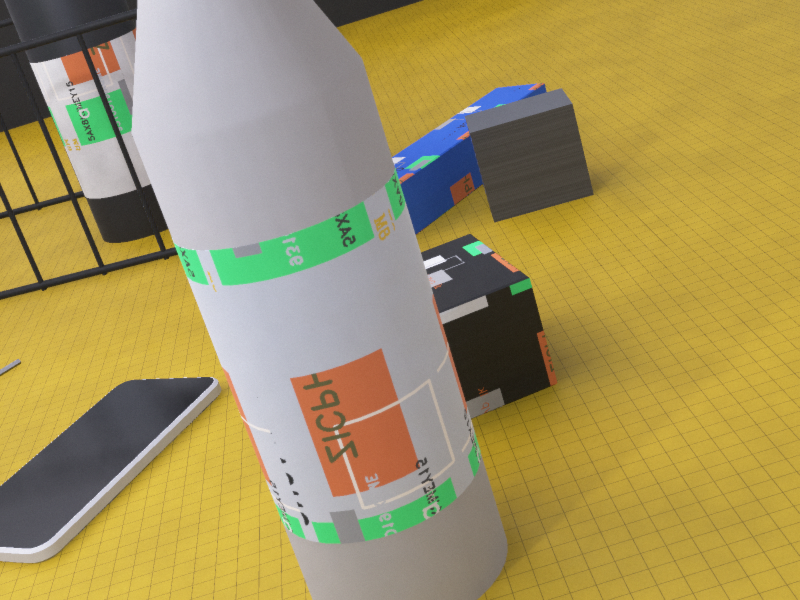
the spot at (452, 314) depth from viewpoint (cm) ... 50.4
depth to the phone at (94, 463) (cm) ... 57.3
viewer distance to the block at (529, 154) (cm) ... 72.8
camera range to the spot at (543, 187) (cm) ... 73.7
camera depth of the spot at (737, 567) (cm) ... 38.3
